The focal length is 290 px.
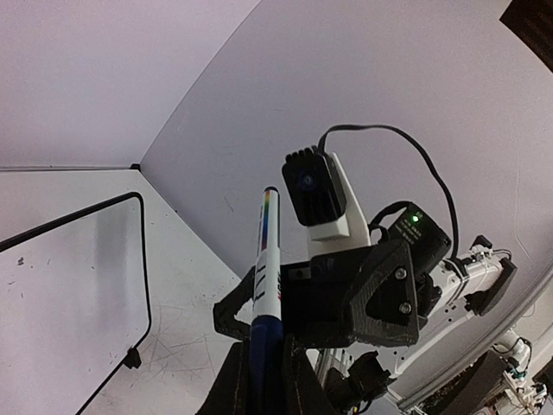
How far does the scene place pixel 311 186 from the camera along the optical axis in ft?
0.691

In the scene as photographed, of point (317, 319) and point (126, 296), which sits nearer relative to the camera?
point (317, 319)

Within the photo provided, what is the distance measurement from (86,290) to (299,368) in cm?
26.0

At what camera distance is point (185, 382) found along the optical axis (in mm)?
373

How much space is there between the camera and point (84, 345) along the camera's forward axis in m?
0.237

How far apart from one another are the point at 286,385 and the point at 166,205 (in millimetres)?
745

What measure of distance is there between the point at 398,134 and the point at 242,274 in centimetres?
51.3

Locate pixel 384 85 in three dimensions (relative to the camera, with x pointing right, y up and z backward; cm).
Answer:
(26.5, 26.8, -60.3)

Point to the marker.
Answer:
(270, 252)

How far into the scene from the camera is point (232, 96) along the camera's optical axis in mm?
722

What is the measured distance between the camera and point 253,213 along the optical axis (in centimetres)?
73.2

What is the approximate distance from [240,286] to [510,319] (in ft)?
2.490

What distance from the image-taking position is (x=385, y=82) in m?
0.601

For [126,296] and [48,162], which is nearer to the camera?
[126,296]

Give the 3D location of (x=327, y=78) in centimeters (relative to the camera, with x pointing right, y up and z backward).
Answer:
(13.8, 29.1, -64.1)

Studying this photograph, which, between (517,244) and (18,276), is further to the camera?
(517,244)

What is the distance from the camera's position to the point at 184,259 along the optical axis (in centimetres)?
62.8

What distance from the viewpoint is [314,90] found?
0.654 metres
